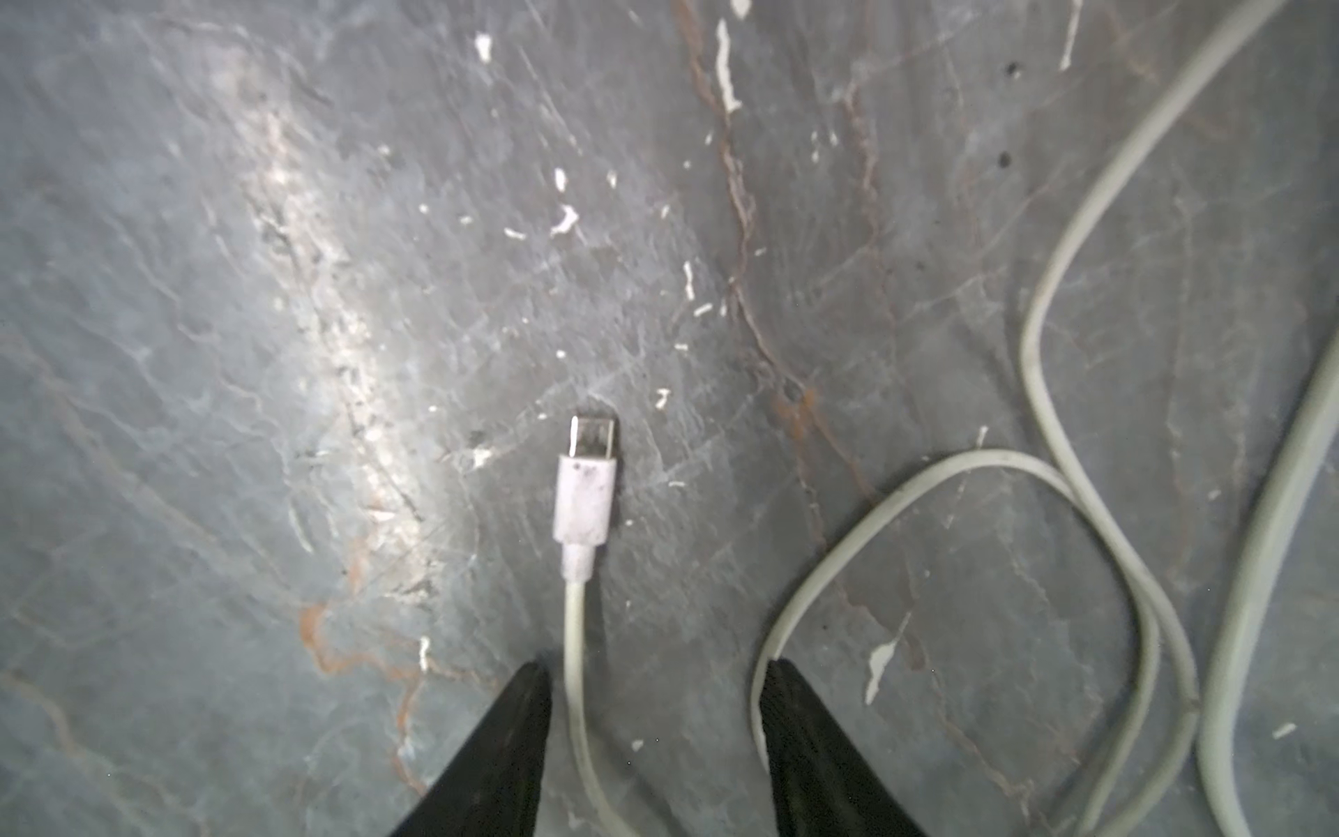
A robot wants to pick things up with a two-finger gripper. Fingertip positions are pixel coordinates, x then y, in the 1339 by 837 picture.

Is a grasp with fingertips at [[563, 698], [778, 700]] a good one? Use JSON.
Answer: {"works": false, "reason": "misses"}

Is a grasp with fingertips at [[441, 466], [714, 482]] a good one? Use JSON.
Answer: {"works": true}

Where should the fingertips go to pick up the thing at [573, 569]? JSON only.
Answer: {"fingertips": [[492, 500], [659, 530]]}

